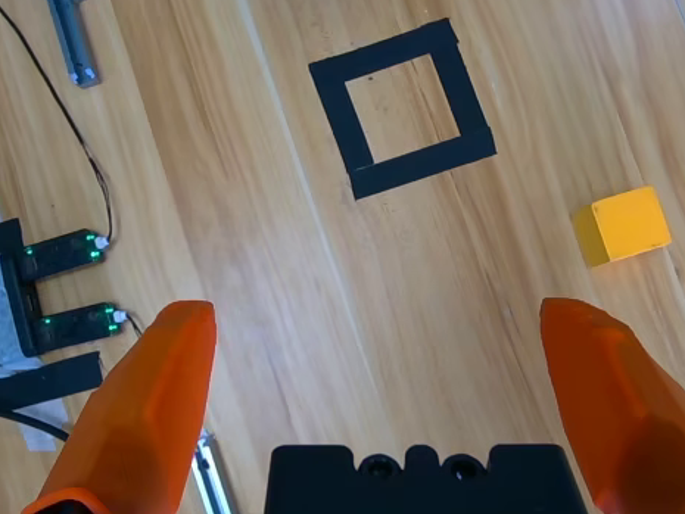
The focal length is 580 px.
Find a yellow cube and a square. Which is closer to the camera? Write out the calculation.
Yellow cube: at (623, 224), depth ~ 35.2 cm
Square: at (371, 178), depth ~ 39.7 cm
Depths: 35.2 < 39.7
Answer: yellow cube
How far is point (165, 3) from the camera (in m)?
0.41
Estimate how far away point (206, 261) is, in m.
0.40
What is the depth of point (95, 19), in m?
0.41
